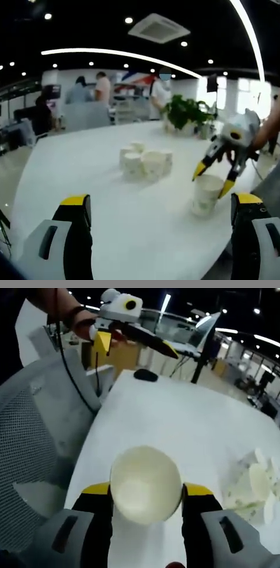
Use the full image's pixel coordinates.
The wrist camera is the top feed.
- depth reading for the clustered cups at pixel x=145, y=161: 0.38 meters.
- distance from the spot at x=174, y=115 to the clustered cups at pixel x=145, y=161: 0.60 meters.
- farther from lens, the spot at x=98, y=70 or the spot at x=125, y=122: The spot at x=98, y=70.
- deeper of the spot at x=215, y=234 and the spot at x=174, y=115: The spot at x=174, y=115.
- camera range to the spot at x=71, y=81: 4.01 meters.
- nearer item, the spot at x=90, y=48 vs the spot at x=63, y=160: The spot at x=63, y=160.
